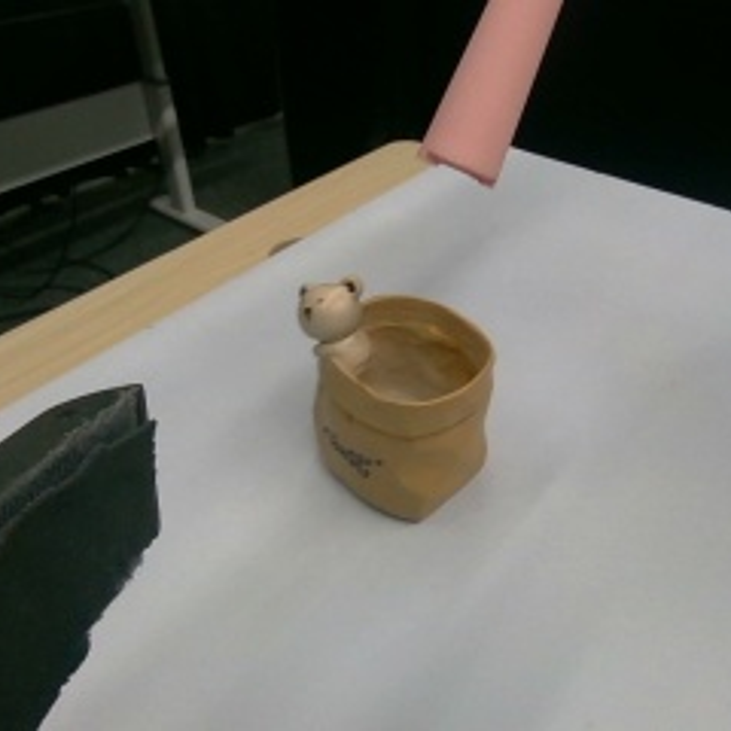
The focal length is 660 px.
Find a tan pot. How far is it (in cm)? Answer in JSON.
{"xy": [400, 412], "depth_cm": 26.2}
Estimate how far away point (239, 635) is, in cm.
26.7
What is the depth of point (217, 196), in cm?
207.1
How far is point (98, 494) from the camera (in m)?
0.07
